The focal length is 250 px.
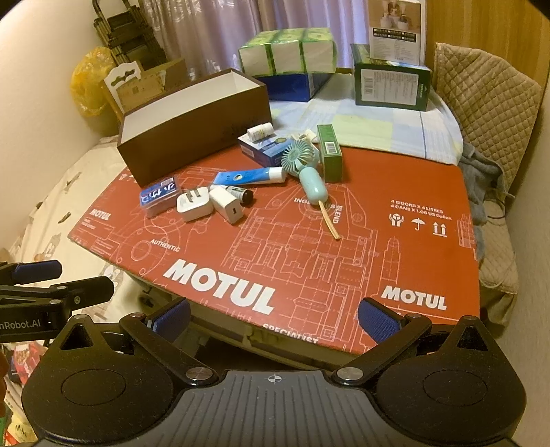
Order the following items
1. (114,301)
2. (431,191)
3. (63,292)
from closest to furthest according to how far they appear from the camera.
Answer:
(63,292) < (431,191) < (114,301)

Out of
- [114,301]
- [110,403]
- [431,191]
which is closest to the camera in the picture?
[110,403]

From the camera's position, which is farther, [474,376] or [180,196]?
[180,196]

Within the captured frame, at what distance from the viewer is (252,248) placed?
0.37 m

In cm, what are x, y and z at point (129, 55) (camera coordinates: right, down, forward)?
(-111.5, -141.7, 138.1)

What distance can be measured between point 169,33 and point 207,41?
38.8 centimetres

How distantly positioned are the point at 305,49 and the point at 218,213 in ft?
1.55

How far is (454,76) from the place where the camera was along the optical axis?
528 mm

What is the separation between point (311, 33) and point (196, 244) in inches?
26.02

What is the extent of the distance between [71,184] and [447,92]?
1936mm

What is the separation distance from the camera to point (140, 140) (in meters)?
0.45

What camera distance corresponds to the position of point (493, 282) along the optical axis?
557 mm

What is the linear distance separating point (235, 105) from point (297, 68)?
0.23 metres

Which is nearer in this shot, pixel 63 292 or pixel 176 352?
pixel 176 352

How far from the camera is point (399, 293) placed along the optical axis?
293 millimetres

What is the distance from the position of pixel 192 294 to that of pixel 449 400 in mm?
340

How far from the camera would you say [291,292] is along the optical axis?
0.32m

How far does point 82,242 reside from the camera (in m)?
0.45

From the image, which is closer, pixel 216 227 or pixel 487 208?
pixel 216 227

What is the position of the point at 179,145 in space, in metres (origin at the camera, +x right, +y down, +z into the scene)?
(-0.200, -0.197, 0.501)

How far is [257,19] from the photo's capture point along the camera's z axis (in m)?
1.24

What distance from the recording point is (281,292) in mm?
324

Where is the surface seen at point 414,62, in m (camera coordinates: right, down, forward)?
(0.357, -0.445, 0.466)
